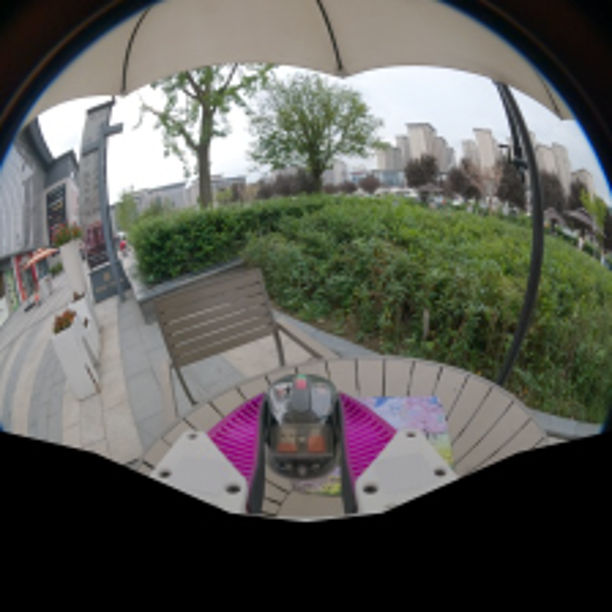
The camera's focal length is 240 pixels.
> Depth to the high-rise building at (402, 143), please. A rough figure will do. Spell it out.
one hundred seventy-five inches
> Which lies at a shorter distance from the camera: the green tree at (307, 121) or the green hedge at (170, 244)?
the green hedge
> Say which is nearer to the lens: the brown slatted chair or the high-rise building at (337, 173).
the brown slatted chair
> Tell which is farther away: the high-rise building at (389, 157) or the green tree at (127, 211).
the high-rise building
